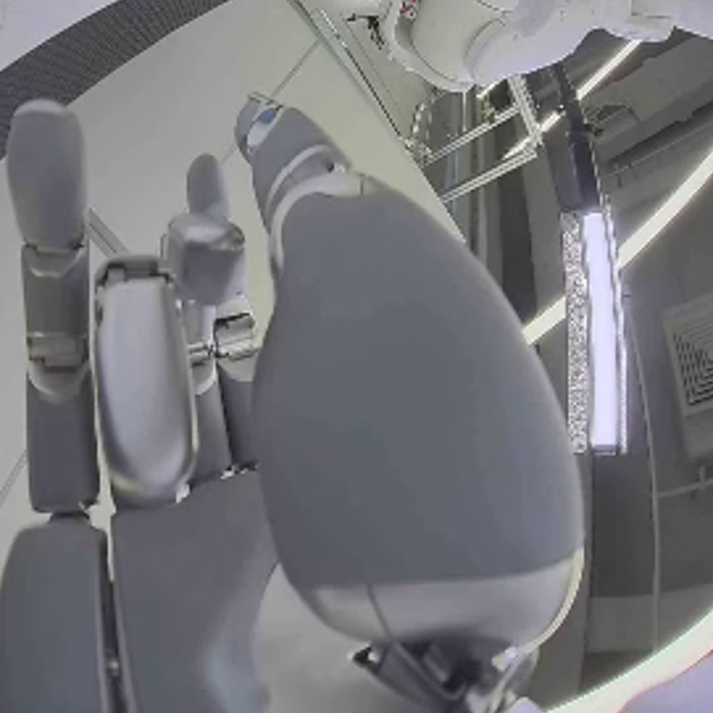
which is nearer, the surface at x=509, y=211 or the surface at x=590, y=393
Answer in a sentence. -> Between the surface at x=590, y=393 and the surface at x=509, y=211, the nearer to the camera turns out to be the surface at x=590, y=393.
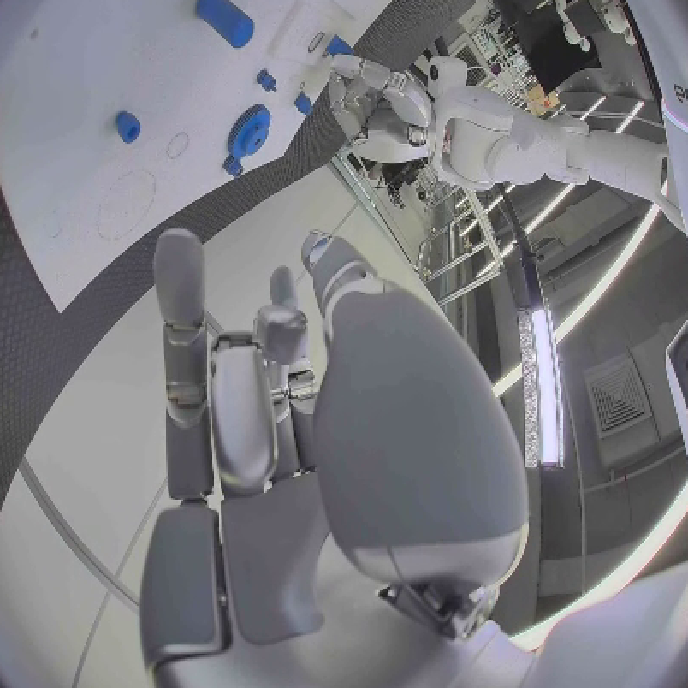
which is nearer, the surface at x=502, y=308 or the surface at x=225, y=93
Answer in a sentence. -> Between the surface at x=225, y=93 and the surface at x=502, y=308, the nearer to the camera turns out to be the surface at x=225, y=93.
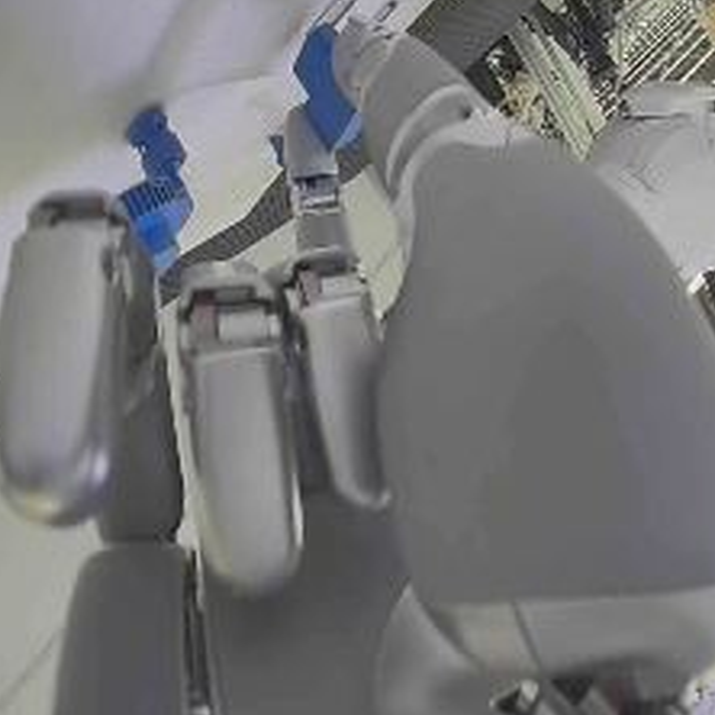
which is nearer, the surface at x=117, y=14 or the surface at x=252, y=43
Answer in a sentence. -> Between the surface at x=252, y=43 and the surface at x=117, y=14, the nearer to the camera turns out to be the surface at x=117, y=14.
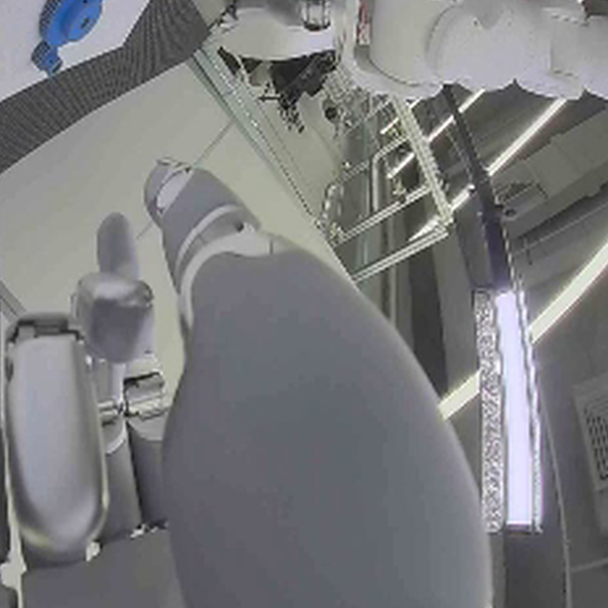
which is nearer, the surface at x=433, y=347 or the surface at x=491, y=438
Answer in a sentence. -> Between the surface at x=491, y=438 and the surface at x=433, y=347, the nearer to the camera turns out to be the surface at x=491, y=438.
